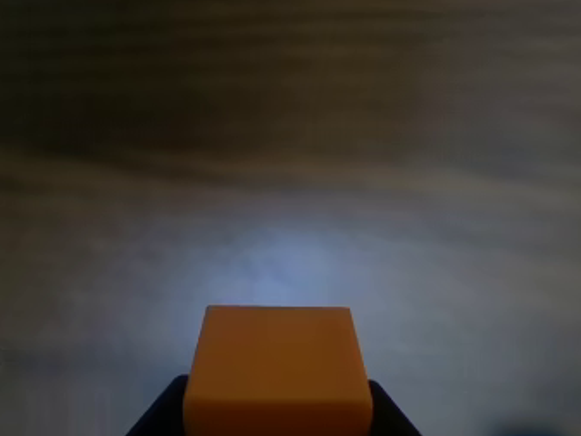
Is it more than 1.7 in from the camera to the orange cube at <280, 412>?
A: Yes
B: No

A

Quick one: depth of pixel <87, 386>?
A: 5.6 in
B: 11.8 in
C: 17.1 in
D: 8.1 in

D

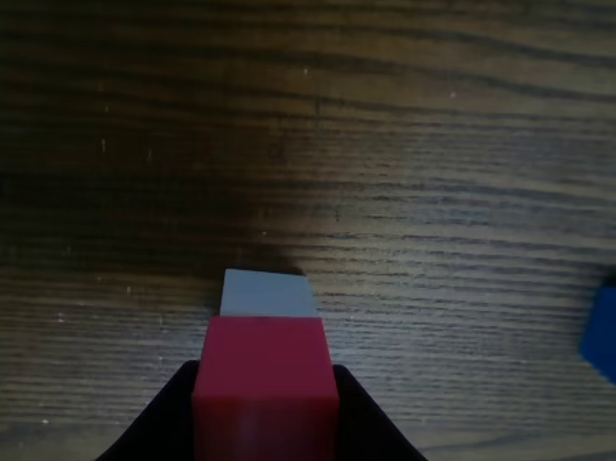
Is it more than 10 in from the camera to pixel <586, 214>?
A: No
B: Yes

A

Quick one: depth of the red cube at <268, 371>?
A: 6.6 in
B: 1.7 in
C: 13.1 in
D: 3.3 in

D

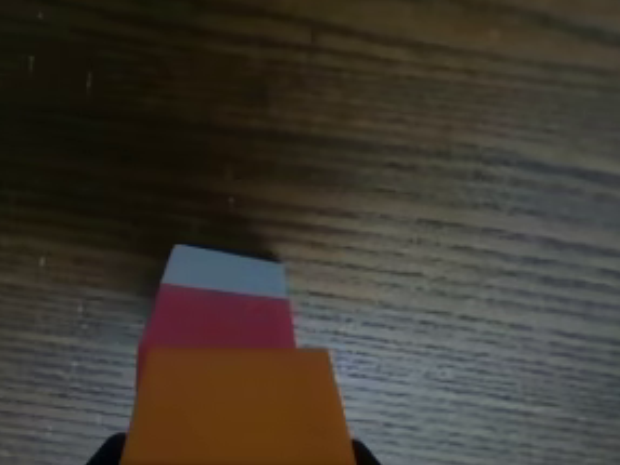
Is it more than 2.5 in from the camera to the orange cube at <240, 448>?
A: Yes
B: No

A

Quick one: depth of pixel <366, 171>?
A: 1.9 in
B: 2.8 in
C: 6.2 in
D: 4.2 in

C

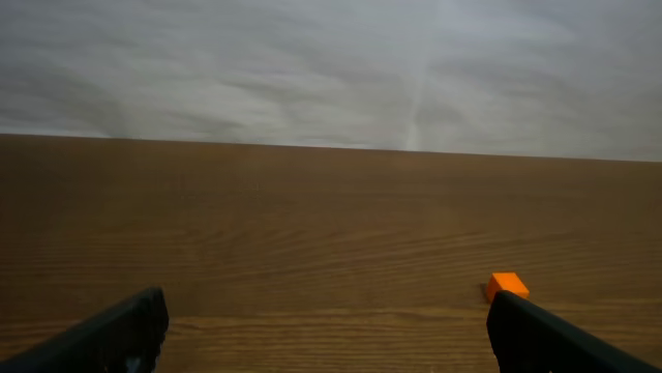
Is it more than 36 in from the camera to the white backdrop at <309, 72>?
A: Yes
B: No

B

Quick one: depth of pixel <399, 192>?
A: 9.2 in
B: 13.8 in
C: 31.4 in
D: 20.8 in

D

